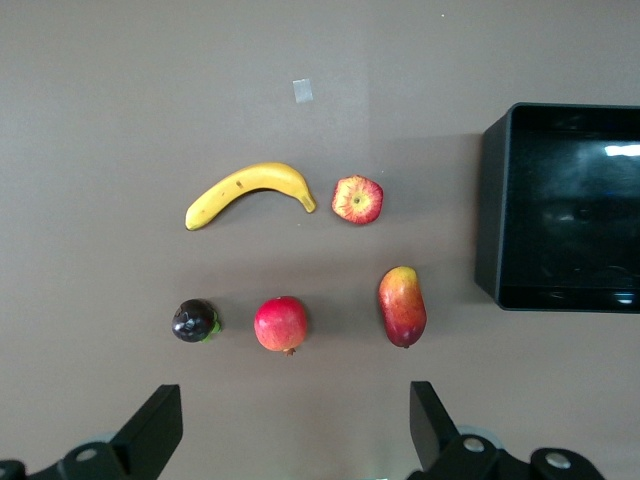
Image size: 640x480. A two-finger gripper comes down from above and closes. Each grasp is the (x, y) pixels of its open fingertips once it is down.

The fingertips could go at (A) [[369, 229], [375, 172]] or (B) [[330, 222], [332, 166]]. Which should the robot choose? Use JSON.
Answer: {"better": "A", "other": "slips"}

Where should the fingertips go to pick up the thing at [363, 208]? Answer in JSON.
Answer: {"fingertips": [[334, 219], [380, 176]]}

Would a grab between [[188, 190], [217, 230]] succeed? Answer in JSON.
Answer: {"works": false, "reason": "off_balance"}

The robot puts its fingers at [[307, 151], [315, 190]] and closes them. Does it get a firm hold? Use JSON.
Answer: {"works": false, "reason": "finger_hits_object"}

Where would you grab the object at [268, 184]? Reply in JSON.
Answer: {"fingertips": [[242, 161], [249, 201]]}

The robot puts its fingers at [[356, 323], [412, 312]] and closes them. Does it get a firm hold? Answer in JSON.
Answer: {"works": false, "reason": "finger_hits_object"}

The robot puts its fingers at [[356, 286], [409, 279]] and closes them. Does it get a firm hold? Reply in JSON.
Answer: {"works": false, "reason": "finger_hits_object"}

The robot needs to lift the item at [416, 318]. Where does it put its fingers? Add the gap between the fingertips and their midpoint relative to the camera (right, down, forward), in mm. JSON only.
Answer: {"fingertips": [[374, 312], [429, 300]], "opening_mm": 84, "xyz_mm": [118, 94, 581]}

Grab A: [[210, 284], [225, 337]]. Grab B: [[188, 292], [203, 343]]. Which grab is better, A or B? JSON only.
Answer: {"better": "B", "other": "misses"}

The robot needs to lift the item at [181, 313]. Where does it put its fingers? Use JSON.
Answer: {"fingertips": [[175, 301], [220, 336]]}

